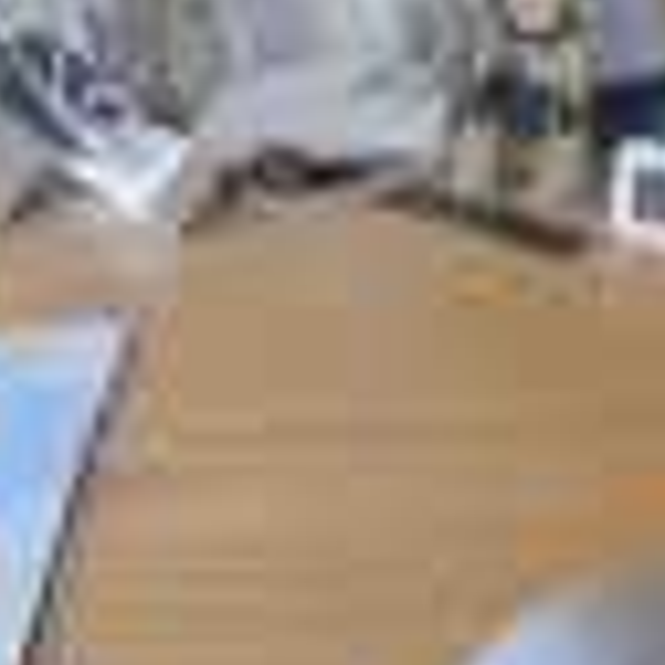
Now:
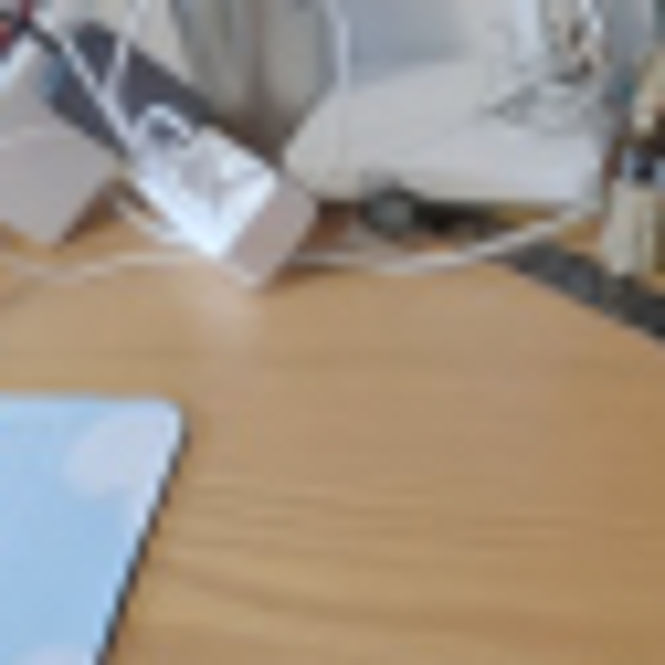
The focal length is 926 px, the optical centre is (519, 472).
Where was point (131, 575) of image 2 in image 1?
[95, 435]
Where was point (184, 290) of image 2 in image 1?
[112, 247]
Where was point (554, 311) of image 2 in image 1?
[417, 231]
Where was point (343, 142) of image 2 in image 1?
[237, 122]
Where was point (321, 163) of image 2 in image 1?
[220, 140]
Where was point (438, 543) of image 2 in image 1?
[336, 386]
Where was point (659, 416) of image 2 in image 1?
[506, 291]
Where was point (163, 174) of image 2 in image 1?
[95, 150]
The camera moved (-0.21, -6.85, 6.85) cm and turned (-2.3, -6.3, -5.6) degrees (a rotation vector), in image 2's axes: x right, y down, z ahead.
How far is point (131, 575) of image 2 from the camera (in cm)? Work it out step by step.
In image 1: (95, 435)
Lens distortion: too large to triangulate
Estimated depth ~ 25.3 cm
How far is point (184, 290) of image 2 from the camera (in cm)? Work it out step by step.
In image 1: (112, 247)
Lens distortion: too large to triangulate
Estimated depth ~ 35.7 cm
